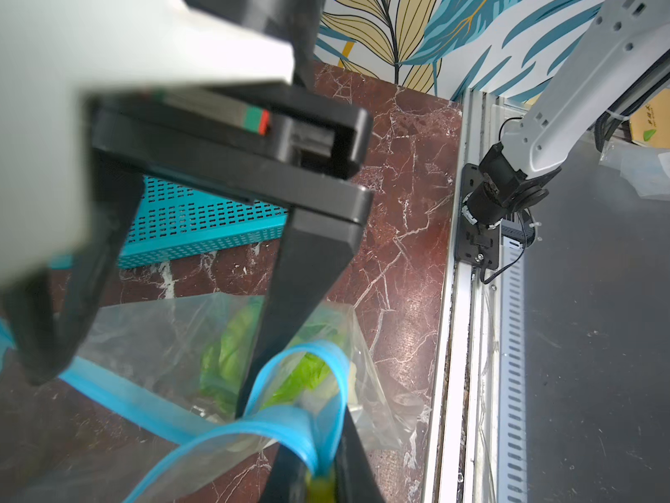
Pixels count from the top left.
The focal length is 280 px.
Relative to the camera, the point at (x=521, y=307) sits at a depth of 0.473 m.
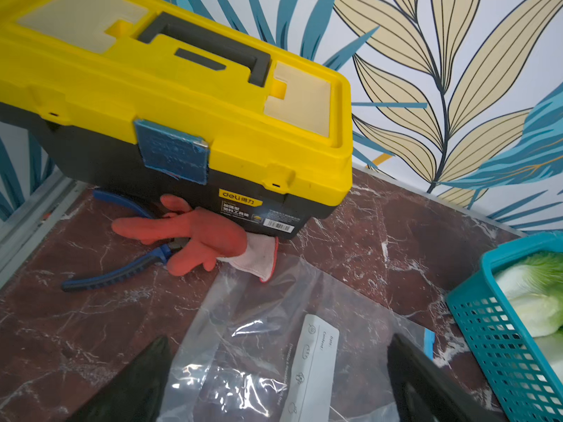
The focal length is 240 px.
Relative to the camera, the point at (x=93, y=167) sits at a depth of 0.277 m.
